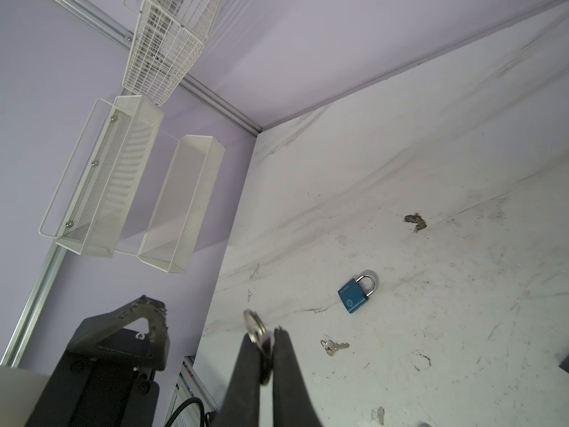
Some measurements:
When shrinking the frame from the left edge only, which survives the crop longest, the small silver key at x=264, y=347 or the blue padlock? -> the blue padlock
If every pixel's x is replaced by image width minus x, does the blue padlock then sit to the left or right of the small silver key at x=264, y=347? -> left
